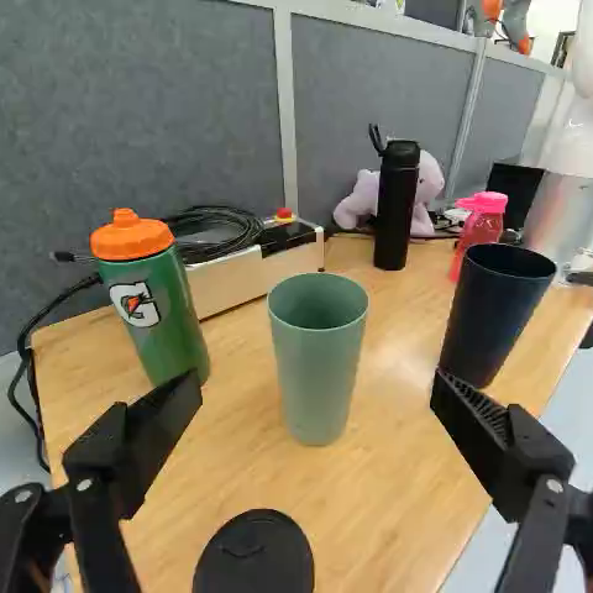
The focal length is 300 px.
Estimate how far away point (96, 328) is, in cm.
47.3
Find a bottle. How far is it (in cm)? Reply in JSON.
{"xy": [164, 314], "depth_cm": 30.0}
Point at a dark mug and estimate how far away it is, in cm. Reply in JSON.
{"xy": [491, 314], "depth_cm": 31.1}
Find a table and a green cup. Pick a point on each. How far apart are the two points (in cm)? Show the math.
Table: pixel (368, 508), depth ~ 26.6 cm
Green cup: pixel (316, 358), depth ~ 23.2 cm
Offset in the image plane ~ 14.9 cm
Depth offset = 26.6 - 23.2 = 3.4 cm
Total distance = sqrt(offset in the image plane**2 + depth offset**2) = sqrt(14.9**2 + 3.4**2) = 15.3 cm
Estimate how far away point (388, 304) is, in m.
0.540
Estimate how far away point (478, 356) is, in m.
0.346
